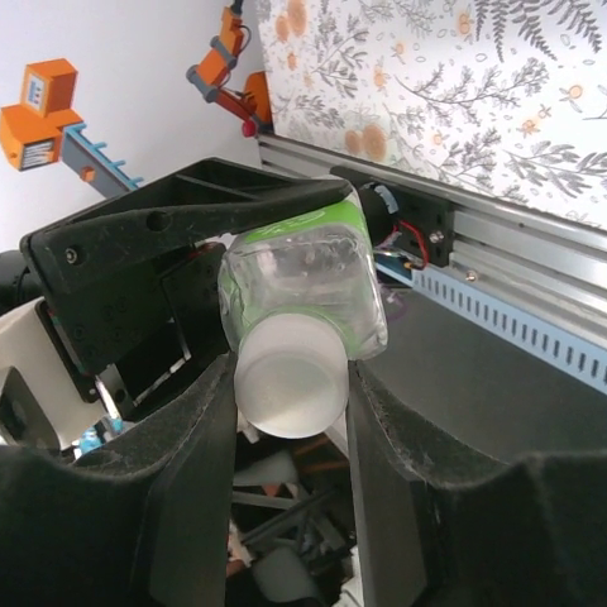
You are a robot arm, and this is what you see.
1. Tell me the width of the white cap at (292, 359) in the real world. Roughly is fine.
That'd be about 3 centimetres.
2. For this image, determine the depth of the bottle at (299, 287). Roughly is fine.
Its depth is about 16 centimetres.
